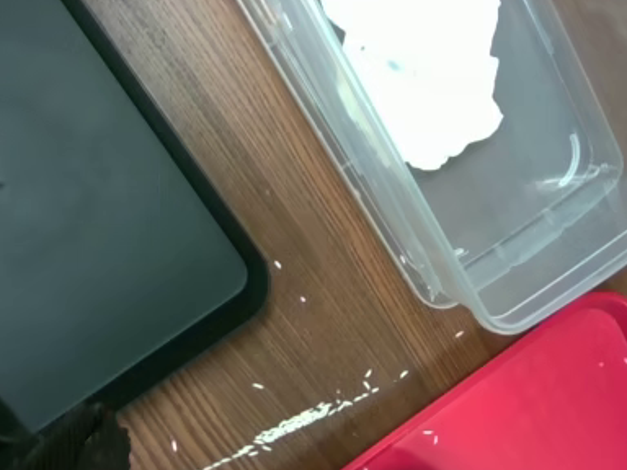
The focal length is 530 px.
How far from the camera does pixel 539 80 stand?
359 mm

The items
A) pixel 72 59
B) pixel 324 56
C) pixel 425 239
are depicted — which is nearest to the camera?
pixel 425 239

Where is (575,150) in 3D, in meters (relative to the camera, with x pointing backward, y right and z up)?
(-0.364, 0.190, 0.061)

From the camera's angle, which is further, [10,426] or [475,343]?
[475,343]

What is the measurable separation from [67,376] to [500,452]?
11.41 inches

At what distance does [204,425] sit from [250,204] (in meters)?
0.14

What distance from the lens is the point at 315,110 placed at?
0.34 meters

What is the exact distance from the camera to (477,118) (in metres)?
0.33

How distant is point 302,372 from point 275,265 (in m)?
0.07

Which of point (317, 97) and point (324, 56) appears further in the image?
point (317, 97)

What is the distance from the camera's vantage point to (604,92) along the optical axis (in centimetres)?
34.7

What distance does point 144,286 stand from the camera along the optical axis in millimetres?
322

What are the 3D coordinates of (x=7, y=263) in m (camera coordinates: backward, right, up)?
(-0.311, -0.166, -0.016)

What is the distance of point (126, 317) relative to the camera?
321 mm

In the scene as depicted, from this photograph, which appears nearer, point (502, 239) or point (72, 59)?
point (72, 59)

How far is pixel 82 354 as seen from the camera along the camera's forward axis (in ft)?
1.04

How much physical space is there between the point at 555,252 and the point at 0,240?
32.9 centimetres

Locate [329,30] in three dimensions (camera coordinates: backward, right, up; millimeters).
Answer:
(-246, 8, 94)

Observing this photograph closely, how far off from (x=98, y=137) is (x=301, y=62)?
12.4cm

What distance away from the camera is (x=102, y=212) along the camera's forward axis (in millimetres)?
317

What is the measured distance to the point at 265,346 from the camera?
338 millimetres

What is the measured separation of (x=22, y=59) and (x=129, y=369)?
18.1cm

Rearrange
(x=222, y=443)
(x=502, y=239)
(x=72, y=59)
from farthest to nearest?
(x=502, y=239) > (x=222, y=443) > (x=72, y=59)
